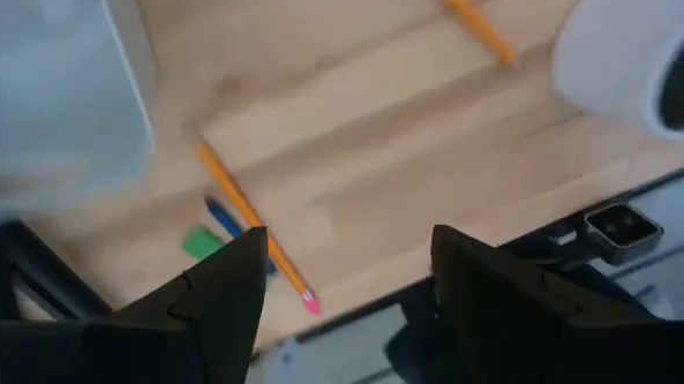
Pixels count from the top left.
Prompt: Is the pencil at [248, 213] positioned to the left or right of the gripper in this frame?
Response: left

Prompt: Teleop check — nudging the hand 7.9 cm forward, would it still be short of the pencil at [248, 213]? Yes or no?
Response: yes

